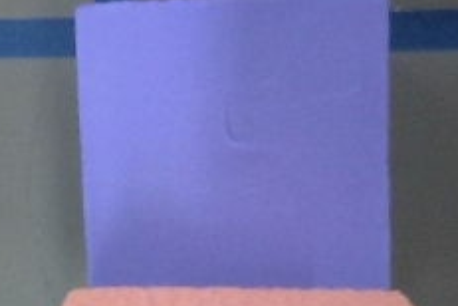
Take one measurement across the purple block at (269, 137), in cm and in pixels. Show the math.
Actual size: about 5.7 cm
Edges: (81, 139), (390, 136)
Size in pixels = sqrt((390 - 81)^2 + (139 - 136)^2) = 309 px
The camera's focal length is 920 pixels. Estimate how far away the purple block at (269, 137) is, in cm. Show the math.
Distance = focal length * actual size / size in pixels = 920 * 5.7 / 309 = 17.0 cm
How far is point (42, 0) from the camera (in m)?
0.24
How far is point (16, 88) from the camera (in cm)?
24.4
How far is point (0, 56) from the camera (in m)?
0.24
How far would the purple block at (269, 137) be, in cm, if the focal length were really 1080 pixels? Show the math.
Distance = focal length * actual size / size in pixels = 1080 * 5.7 / 309 = 19.9 cm
